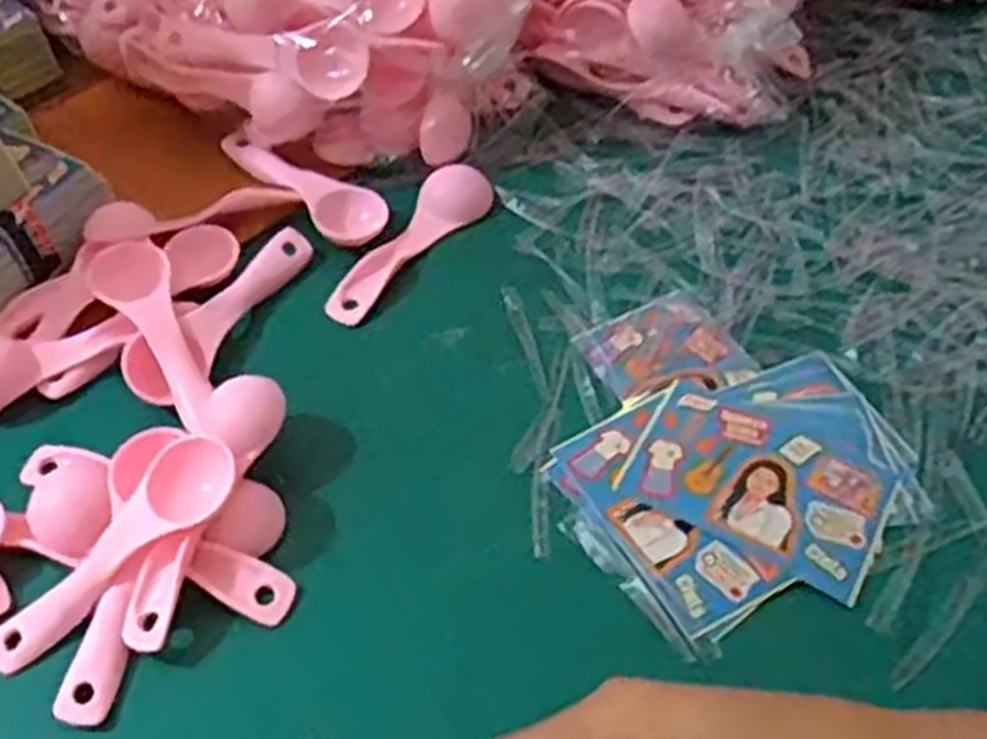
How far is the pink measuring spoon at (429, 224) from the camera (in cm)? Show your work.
Opposite edges: (325, 311), (484, 175)
True size across the view ~ 10.2 cm
Size in pixels = sqrt((484 - 325)**2 + (311 - 175)**2) = 209 px
Focal length ~ 990 px
Distance = focal length * true size / size in pixels = 990 * 10.2 / 209 = 48.3 cm
